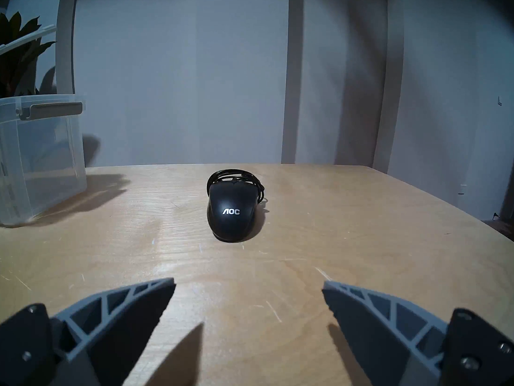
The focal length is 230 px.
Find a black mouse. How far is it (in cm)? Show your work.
Location: (236, 192)
Endpoints: (207, 205), (257, 205)
Span in pixels = 257 - 207 = 50 px
True span ~ 5.3 cm
Depth = focal length * true span / span in pixels = 230 * 5.3 / 50 = 24.4 cm
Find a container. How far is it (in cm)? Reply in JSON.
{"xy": [30, 172], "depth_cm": 25.1}
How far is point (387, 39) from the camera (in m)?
1.332
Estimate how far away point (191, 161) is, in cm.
149.5
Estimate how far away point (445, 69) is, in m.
1.278
